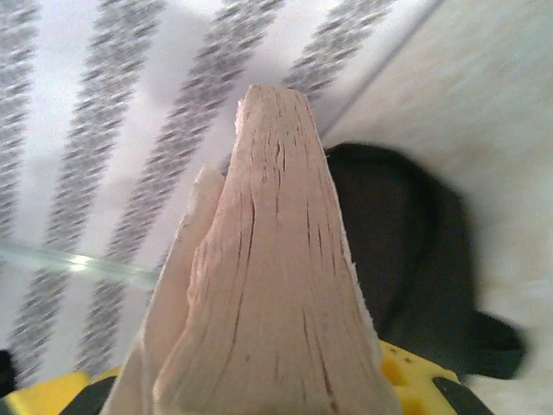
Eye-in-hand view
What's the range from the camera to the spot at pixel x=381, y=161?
Approximately 34.3 centimetres.
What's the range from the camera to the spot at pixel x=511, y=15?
Approximately 34.9 centimetres.
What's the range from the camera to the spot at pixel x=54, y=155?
Approximately 61.4 centimetres.
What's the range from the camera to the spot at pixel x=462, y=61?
Approximately 38.5 centimetres.
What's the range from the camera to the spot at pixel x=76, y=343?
Approximately 76.0 centimetres.
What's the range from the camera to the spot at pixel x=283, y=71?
Approximately 53.0 centimetres.
